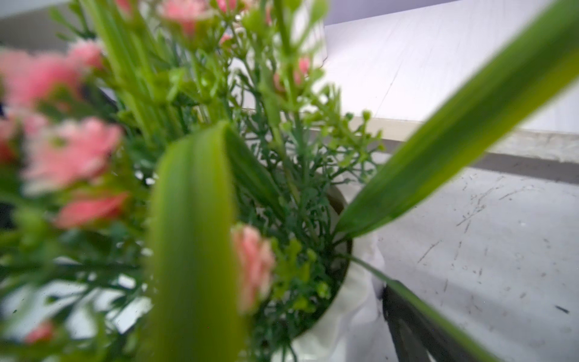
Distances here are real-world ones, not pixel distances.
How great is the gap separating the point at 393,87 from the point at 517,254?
12.3 cm

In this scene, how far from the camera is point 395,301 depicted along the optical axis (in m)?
0.09

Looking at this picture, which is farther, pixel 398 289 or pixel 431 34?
pixel 431 34

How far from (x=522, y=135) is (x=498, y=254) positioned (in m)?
0.07

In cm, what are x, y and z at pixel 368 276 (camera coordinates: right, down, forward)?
(3.3, 3.7, 8.1)

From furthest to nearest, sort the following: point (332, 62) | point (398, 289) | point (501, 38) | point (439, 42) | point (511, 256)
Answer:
point (332, 62) → point (439, 42) → point (501, 38) → point (511, 256) → point (398, 289)

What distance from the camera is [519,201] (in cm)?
13.7

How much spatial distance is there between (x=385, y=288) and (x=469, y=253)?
7.5 cm

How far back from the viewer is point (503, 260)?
0.12 m

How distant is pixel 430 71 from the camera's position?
0.489 ft

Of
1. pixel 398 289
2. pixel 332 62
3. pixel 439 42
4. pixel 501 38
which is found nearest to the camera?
pixel 398 289

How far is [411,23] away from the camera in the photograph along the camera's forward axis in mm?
214

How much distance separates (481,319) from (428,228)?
0.05 m

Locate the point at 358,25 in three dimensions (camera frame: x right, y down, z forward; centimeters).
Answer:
(9.3, -18.2, 26.0)

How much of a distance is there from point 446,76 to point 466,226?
0.315 ft

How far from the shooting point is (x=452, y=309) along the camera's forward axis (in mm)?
112

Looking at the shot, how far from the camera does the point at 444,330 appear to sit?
6.4 cm

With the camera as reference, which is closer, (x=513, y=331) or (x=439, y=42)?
(x=513, y=331)

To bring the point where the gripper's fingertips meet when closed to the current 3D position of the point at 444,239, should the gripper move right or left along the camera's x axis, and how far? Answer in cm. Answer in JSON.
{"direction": "right", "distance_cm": 10.5}

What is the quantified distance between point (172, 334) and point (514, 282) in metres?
0.17

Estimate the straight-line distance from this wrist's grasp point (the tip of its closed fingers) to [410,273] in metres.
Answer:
0.09

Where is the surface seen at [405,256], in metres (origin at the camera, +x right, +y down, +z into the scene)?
(0.080, 0.049, 0.136)

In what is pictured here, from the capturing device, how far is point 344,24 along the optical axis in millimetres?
277

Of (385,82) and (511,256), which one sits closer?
(511,256)

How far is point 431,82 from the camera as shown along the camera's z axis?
140mm

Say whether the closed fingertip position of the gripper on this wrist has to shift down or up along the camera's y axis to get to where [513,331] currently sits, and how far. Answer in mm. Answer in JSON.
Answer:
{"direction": "down", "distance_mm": 20}

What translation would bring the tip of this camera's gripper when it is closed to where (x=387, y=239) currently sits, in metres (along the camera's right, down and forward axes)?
(0.072, -0.009, 0.051)
